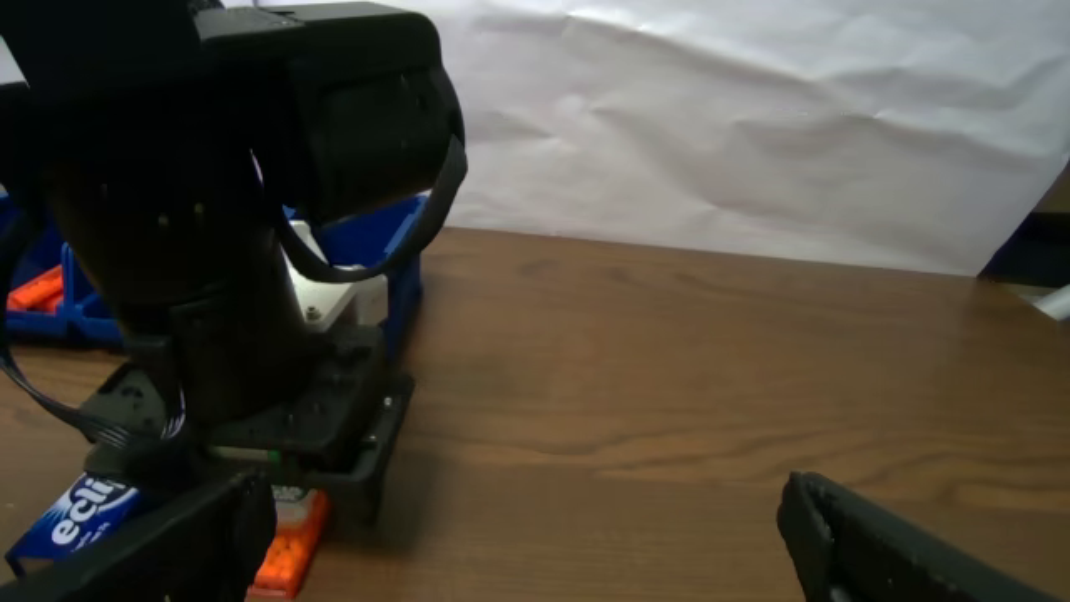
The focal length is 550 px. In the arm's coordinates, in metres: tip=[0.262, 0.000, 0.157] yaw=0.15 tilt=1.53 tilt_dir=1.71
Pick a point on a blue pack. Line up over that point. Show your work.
Blue pack: at (94, 507)
Where the gripper would land: below the image
Offset right in the image ~ -0.185 m
Offset up in the image ~ 0.088 m
Image right, in the arm's axes = (cos(yaw), sin(yaw)) = (cos(0.15), sin(0.15)) = (0.989, 0.149)
Image up, in the arm's axes = (-sin(yaw), cos(yaw)) = (-0.149, 0.989)
Move = offset right * image right + offset up * image up = -0.185 * (0.989, 0.149) + 0.088 * (-0.149, 0.989) = (-0.196, 0.059) m
Target = tip + move = (0.262, 0.000) + (-0.196, 0.059) = (0.066, 0.059) m
Distance to move = sqrt((-0.196)**2 + 0.059**2) = 0.205 m
Lined up to begin with (within 0.02 m)? 0.205 >= 0.02, so no
